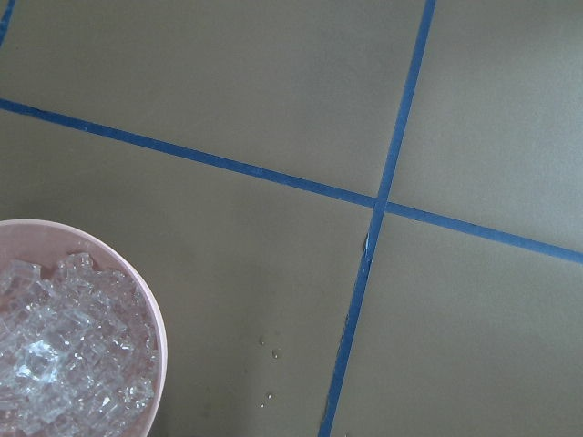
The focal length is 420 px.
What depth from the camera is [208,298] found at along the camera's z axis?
38.3 centimetres

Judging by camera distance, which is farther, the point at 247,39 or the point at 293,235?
the point at 247,39

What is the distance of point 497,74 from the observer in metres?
0.419

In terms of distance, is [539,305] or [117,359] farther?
[539,305]

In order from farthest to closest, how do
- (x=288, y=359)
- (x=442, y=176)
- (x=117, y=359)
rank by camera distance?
(x=442, y=176), (x=288, y=359), (x=117, y=359)

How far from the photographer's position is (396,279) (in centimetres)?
38.9

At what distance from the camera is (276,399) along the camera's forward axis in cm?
37.2

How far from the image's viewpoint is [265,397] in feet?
1.222

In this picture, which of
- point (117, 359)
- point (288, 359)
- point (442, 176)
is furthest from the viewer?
point (442, 176)

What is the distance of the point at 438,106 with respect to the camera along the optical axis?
1.356ft

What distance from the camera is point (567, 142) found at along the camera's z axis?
0.411 metres

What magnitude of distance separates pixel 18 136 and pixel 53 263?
0.141 metres

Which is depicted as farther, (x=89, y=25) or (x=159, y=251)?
(x=89, y=25)

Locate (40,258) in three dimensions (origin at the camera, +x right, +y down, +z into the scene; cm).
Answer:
(-20.7, 3.4, 34.6)

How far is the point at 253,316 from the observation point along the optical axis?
1.252 feet

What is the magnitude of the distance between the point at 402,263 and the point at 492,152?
0.463 ft

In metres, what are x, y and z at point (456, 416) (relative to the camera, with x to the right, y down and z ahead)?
(0.146, 0.178, 0.374)

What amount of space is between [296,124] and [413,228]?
149 mm

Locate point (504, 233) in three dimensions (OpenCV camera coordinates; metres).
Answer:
(0.200, 0.015, 0.398)

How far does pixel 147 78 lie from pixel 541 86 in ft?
1.279

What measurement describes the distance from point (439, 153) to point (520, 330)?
0.180 meters

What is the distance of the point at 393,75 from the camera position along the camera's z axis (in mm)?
416

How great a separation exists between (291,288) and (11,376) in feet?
0.755
